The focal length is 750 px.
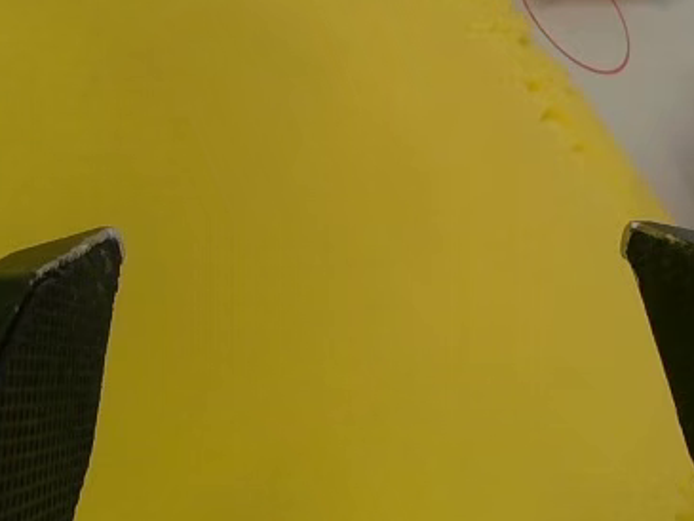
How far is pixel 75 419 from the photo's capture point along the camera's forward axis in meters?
0.083

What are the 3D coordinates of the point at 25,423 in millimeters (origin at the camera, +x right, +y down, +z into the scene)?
(-30, 15, 69)

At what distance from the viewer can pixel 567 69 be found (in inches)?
14.26

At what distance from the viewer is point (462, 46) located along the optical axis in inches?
12.21

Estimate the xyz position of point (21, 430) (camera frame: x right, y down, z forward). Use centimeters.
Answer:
(-3.0, 1.5, 6.8)

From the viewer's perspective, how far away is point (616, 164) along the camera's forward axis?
34.5cm

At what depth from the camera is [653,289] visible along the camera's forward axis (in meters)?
0.099

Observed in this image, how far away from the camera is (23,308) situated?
0.228ft

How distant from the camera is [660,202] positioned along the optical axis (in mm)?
357

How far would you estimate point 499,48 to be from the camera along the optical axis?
32.6cm

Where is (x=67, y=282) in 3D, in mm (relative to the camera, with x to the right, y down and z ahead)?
(-30, 2, 80)

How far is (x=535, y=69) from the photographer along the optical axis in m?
0.336
